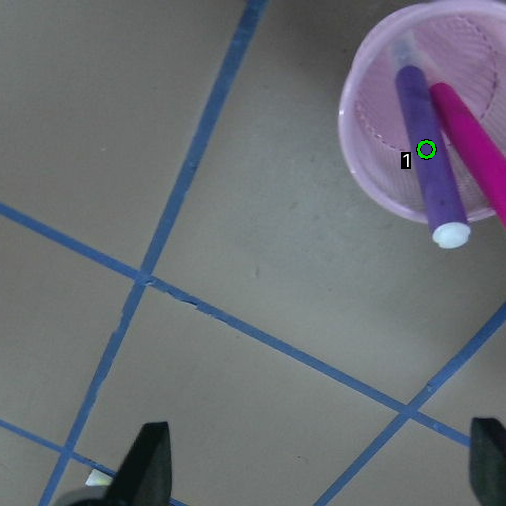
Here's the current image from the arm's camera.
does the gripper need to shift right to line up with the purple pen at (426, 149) Yes.
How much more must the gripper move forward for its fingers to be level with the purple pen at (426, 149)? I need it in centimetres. 10.4 cm.
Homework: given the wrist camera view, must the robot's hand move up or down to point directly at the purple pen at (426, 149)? Up.
